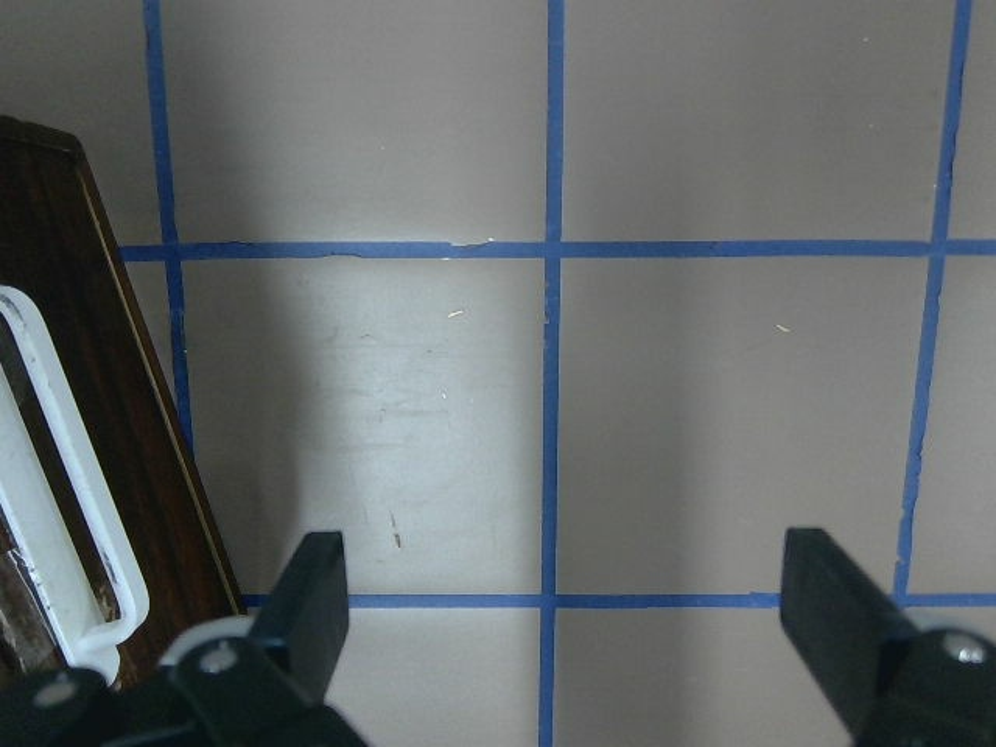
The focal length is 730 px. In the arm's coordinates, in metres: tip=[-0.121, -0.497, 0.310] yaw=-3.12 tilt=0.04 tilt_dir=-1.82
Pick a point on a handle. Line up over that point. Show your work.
Handle: at (87, 638)
Spot straight below the gripper: (533, 353)
Offset right in the picture ≈ -0.203 m
Offset up in the picture ≈ -0.105 m
Picture right, in the arm's axes = (cos(yaw), sin(yaw)) = (cos(-3.12), sin(-3.12)) = (-1.000, -0.022)
Picture up, in the arm's axes = (-sin(yaw), cos(yaw)) = (0.022, -1.000)
Move = offset right × picture right + offset up × picture up = -0.203 × (-1.000, -0.022) + (-0.105) × (0.022, -1.000) = (0.201, 0.109) m
Goal = tip + move = (-0.121, -0.497) + (0.201, 0.109) = (0.080, -0.388) m
Length of the move = √(0.201² + 0.109²) = 0.229 m
Lined up already (within 0.02 m)? 0.229 ≥ 0.02, so no
